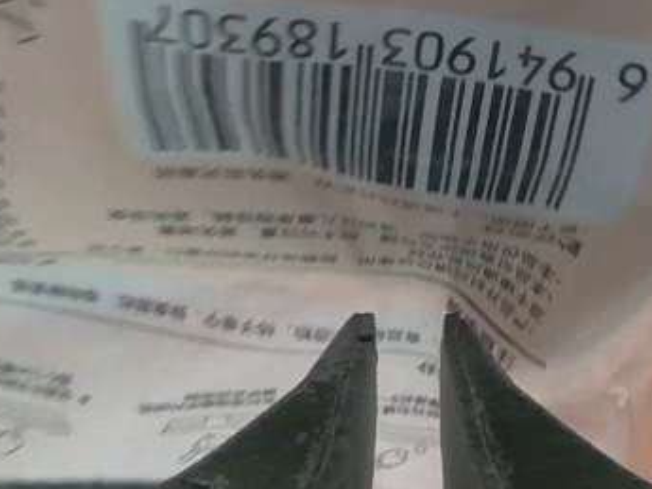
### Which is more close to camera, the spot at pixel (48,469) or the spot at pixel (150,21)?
The spot at pixel (150,21).

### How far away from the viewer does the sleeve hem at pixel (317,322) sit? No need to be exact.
I can't find the sleeve hem in this picture.

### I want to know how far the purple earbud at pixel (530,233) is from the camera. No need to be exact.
This photo doesn't show any purple earbud.

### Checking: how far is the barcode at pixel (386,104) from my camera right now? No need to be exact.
Roughly 4 inches.

